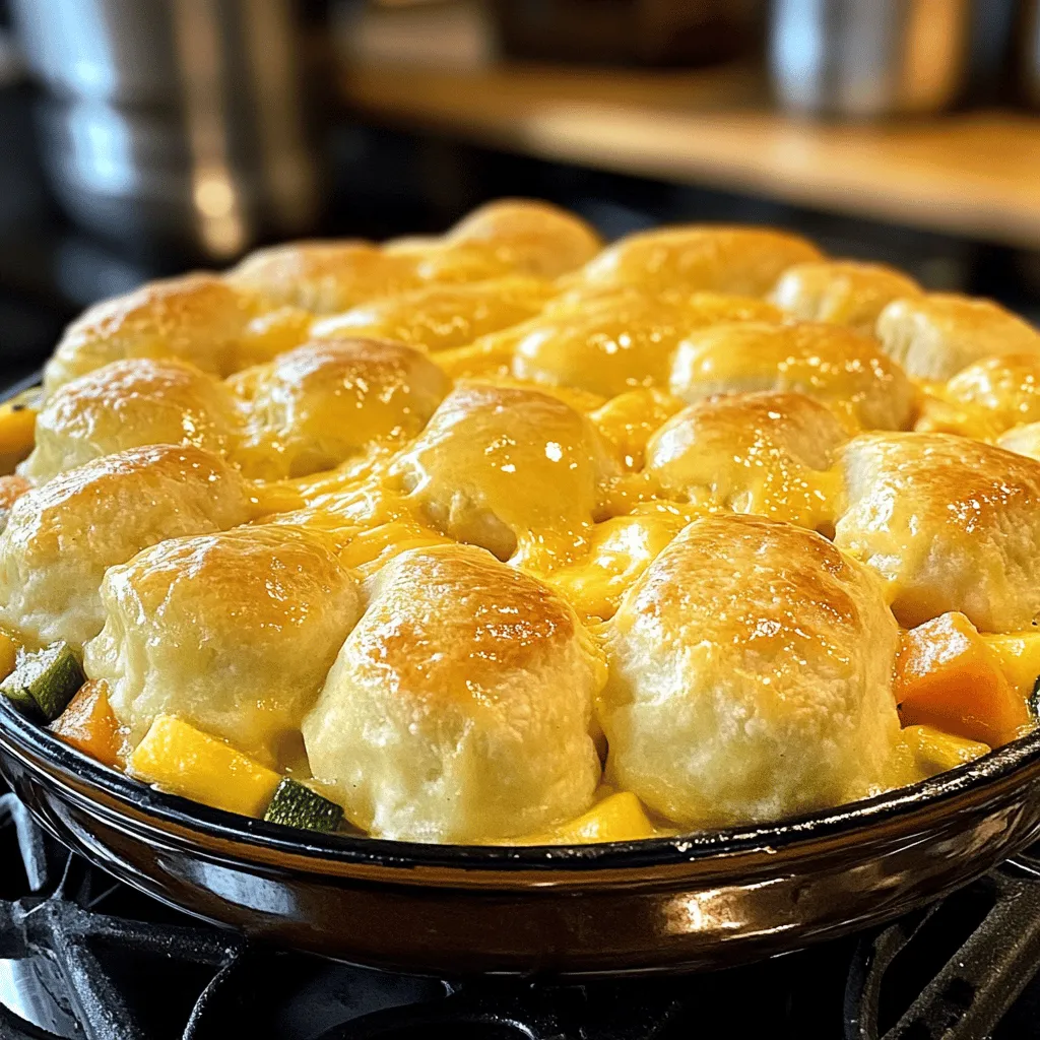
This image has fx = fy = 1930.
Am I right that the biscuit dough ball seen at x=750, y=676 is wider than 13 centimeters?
nope
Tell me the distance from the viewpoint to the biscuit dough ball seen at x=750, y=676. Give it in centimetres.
35.1 centimeters
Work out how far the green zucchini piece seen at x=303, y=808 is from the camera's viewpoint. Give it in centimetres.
35.1 centimeters
